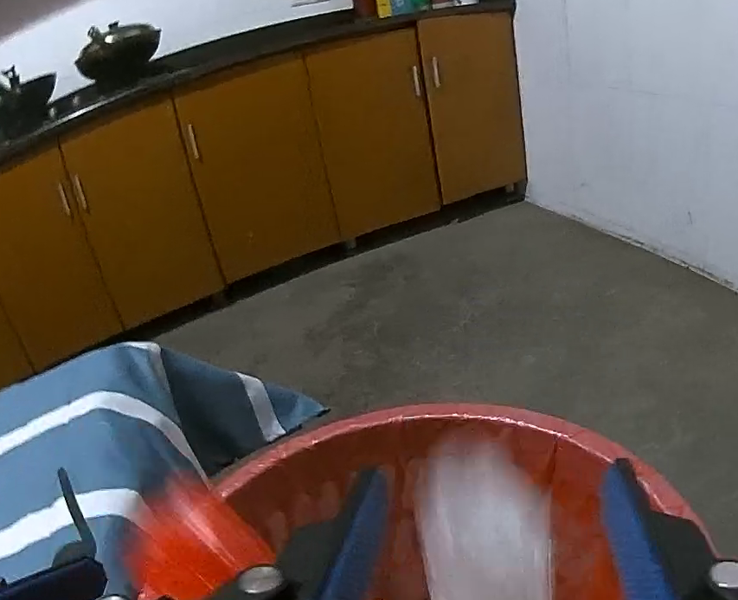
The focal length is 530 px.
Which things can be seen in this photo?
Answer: There are orange-brown cabinets, a dark countertop, dark pans, a blue and white striped cloth, a red container, a blurry white object and gripper fingers.
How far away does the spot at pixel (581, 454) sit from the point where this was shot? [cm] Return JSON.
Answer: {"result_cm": 26.2}
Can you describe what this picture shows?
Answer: A gripper is held over a round red container in a room with orange-brown cabinets, a dark countertop with cookware on it, and a blue cloth with white stripes.
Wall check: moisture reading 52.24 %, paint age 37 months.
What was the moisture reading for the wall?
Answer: The wall's moisture reading was 52.24 %.
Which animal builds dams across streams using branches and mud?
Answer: Beavers build dams from branches and mud.
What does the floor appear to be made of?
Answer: Concrete or cement
